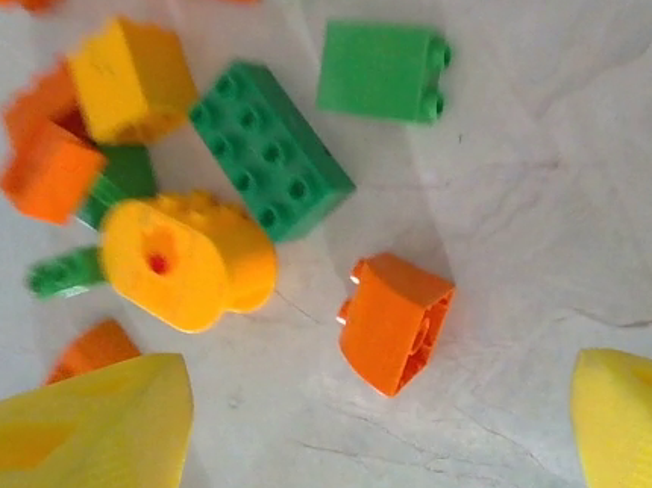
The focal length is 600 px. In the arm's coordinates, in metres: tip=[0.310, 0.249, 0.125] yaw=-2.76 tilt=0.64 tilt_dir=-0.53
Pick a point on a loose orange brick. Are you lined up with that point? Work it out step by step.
Loose orange brick: at (394, 322)
Going straight down, the gripper lands at: (518, 274)
Offset right in the picture ~ -0.032 m
Offset up in the picture ~ -0.012 m
Picture right, in the arm's axes = (cos(yaw), sin(yaw)) = (cos(-2.76), sin(-2.76)) = (-0.928, -0.372)
Picture up, in the arm's axes = (-sin(yaw), cos(yaw)) = (0.372, -0.928)
Move = offset right * picture right + offset up * picture up = -0.032 * (-0.928, -0.372) + (-0.012) * (0.372, -0.928) = (0.025, 0.023) m
New position = tip + move = (0.310, 0.249) + (0.025, 0.023) = (0.335, 0.272) m
Distance to move = sqrt(0.025**2 + 0.023**2) = 0.034 m
Lined up (within 0.02 m)? 0.034 >= 0.02, so no
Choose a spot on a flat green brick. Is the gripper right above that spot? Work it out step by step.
Flat green brick: at (270, 149)
Going straight down, the gripper lands at: (518, 274)
Offset right in the picture ~ -0.081 m
Offset up in the picture ~ 0.043 m
Picture right, in the arm's axes = (cos(yaw), sin(yaw)) = (cos(-2.76), sin(-2.76)) = (-0.928, -0.372)
Picture up, in the arm's axes = (-sin(yaw), cos(yaw)) = (0.372, -0.928)
Move = offset right * picture right + offset up * picture up = -0.081 * (-0.928, -0.372) + 0.043 * (0.372, -0.928) = (0.091, -0.010) m
New position = tip + move = (0.310, 0.249) + (0.091, -0.010) = (0.401, 0.239) m
Distance to move = sqrt(0.091**2 + (-0.010)**2) = 0.092 m
Lined up (within 0.02 m)? 0.092 >= 0.02, so no
